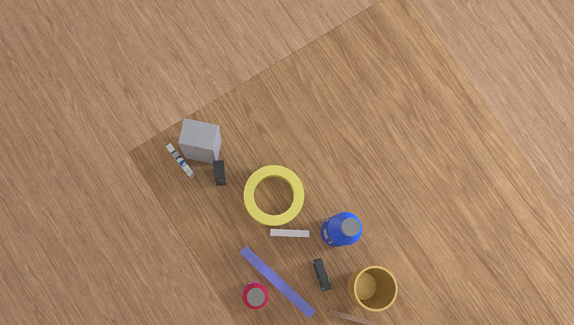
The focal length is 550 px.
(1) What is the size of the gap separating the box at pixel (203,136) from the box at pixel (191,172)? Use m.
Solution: 0.006
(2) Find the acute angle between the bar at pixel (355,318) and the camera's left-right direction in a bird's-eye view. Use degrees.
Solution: 15
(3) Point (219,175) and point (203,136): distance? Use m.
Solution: 0.080
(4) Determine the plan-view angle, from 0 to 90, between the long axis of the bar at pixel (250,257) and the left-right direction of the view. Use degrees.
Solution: 43
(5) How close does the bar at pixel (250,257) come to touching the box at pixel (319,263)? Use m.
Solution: 0.035
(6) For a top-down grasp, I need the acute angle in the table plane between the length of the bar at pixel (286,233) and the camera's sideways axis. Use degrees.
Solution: 2
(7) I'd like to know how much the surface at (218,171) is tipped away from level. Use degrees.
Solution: 0
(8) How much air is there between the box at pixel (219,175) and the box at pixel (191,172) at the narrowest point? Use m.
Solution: 0.038
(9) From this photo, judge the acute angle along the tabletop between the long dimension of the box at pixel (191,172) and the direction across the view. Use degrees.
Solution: 51
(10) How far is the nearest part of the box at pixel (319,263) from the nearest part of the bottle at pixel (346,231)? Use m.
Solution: 0.031
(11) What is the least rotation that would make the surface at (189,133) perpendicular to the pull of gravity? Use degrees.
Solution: 0
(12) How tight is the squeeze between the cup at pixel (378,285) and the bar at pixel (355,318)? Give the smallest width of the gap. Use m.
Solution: 0.026
